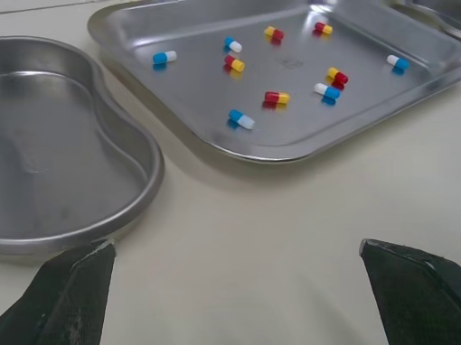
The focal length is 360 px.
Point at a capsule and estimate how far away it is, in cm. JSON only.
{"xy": [236, 116], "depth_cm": 24.2}
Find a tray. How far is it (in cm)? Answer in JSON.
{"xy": [136, 24], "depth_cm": 29.6}
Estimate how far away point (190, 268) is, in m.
0.166
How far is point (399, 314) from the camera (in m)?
0.082
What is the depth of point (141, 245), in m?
0.169
